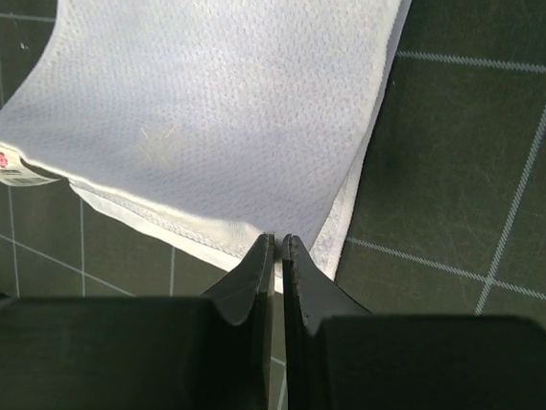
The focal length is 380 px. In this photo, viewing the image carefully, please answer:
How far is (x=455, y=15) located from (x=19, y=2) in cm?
33.7

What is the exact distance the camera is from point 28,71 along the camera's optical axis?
328mm

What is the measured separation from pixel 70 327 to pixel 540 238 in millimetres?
214

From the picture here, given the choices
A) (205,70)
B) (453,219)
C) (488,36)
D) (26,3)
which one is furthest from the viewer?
(26,3)

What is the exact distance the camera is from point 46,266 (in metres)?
0.382

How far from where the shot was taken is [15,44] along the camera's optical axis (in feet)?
1.077

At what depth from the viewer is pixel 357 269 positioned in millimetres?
232

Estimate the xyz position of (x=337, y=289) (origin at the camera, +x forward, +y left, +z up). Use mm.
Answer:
(91, -16, -20)

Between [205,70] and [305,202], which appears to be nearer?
[305,202]

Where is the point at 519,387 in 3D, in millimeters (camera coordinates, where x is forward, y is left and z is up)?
(29, -20, -14)

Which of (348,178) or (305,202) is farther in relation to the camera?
(348,178)

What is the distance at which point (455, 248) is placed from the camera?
8.00 inches

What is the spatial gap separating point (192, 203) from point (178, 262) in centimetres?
12.6

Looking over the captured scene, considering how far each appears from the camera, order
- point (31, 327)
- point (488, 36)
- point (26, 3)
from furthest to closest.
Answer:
point (26, 3)
point (488, 36)
point (31, 327)

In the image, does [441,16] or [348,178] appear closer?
[441,16]

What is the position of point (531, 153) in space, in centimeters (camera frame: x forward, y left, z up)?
(17.7, -12.6, 2.5)

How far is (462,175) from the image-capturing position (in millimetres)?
193

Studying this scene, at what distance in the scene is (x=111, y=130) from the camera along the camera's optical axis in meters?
0.231

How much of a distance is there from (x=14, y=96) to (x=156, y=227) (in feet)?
0.410

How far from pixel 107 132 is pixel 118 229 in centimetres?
11.7

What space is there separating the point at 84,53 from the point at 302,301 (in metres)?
0.250

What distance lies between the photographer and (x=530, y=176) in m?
0.179

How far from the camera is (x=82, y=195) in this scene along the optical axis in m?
0.319
